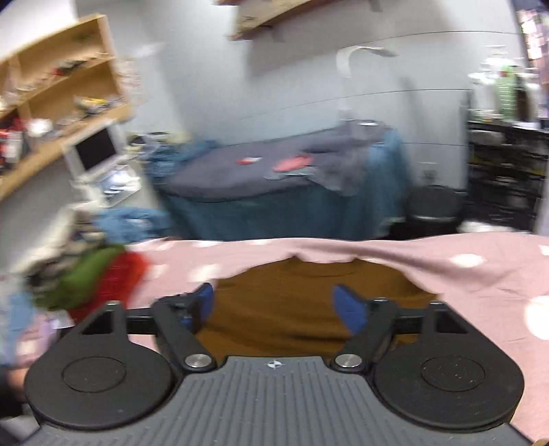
Query: what is distance of the surface at [302, 43] to the camera
Tell me briefly.
Result: 1270mm.
Query: how far away is the surface at [151, 29] from the camera in this shot
Answer in a sentence.
Result: Its depth is about 1803mm.
Query: Work out how far the surface at [487, 155] is from the camera's viewpoint. Tell me briefly.
Result: About 641mm.
Query: Depth of the surface at [286, 100] from the viewer? Answer in a sentence.
Result: The depth is 1601mm.
Query: How far into the scene is the surface at [263, 266], counting from the camera? Tell me briefly.
Result: Maybe 594mm.
Query: camera to the surface at [61, 184] distance pls
Tell me briefly.
Result: Roughly 1196mm from the viewpoint.
Query: What depth does the camera see the surface at [82, 165] at? Tell me briefly.
Result: Estimated at 1055mm.
Query: From the surface at [263, 266], how far is the surface at [302, 43]? Answer in a sentence.
Result: I'd say 1400mm.
